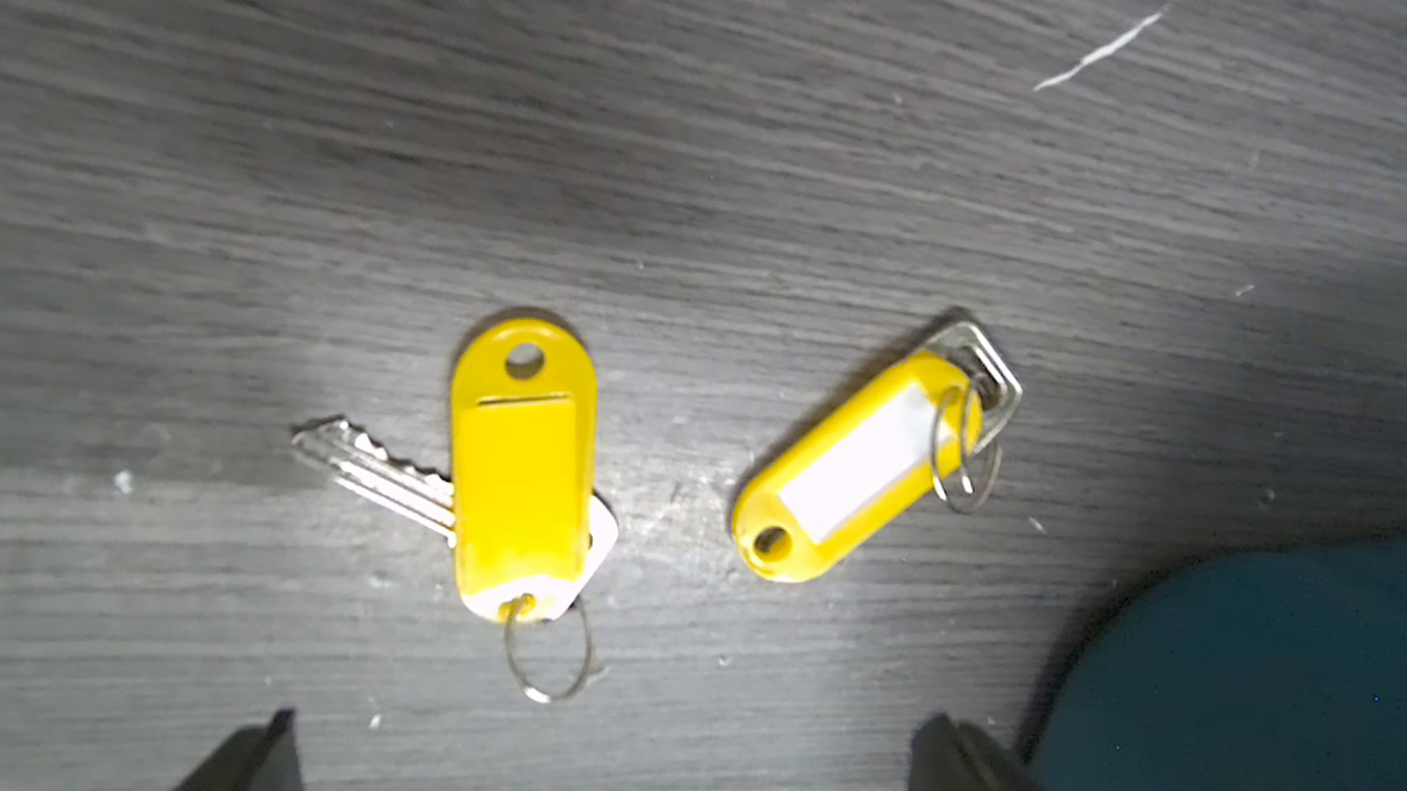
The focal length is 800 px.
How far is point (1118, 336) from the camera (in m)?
0.15
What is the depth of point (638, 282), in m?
0.12
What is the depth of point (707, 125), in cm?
11.5
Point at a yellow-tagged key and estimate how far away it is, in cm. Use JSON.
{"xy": [850, 472], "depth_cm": 13.9}
